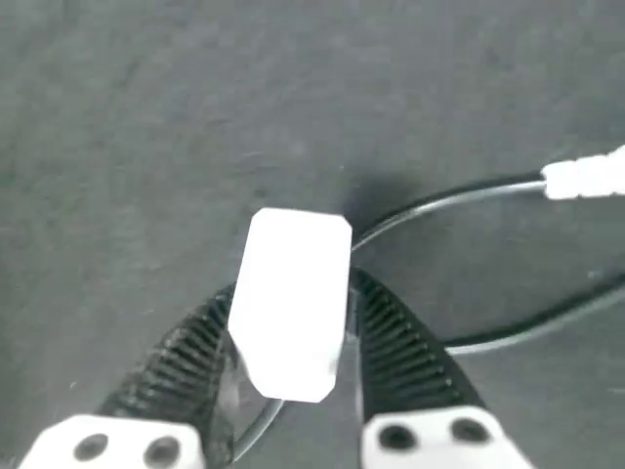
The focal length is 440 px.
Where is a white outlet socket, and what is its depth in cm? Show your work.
Location: (290, 254)
Opposite edges: (234, 297), (346, 312)
Apparent size = √((346 − 234)² + (312 − 297)²) = 113 px
True size ≈ 2.8 cm
Depth = focal length × true size ÷ apparent size = 440 × 2.8 ÷ 113 = 10.9 cm
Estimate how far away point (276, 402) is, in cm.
18.0
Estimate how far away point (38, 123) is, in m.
0.13
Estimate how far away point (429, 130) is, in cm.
11.6
